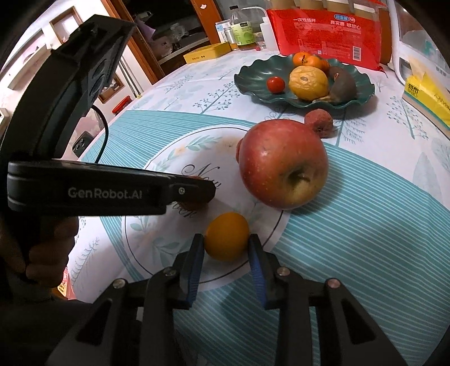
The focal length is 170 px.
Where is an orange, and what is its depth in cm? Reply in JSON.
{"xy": [227, 234], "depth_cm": 10.8}
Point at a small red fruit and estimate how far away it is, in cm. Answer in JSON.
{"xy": [275, 84], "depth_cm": 20.5}
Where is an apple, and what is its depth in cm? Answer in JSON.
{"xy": [281, 158], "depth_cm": 9.1}
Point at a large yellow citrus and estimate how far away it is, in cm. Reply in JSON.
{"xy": [308, 82], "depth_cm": 15.8}
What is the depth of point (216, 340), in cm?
9.4
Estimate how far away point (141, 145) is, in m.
0.270
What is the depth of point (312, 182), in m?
0.099
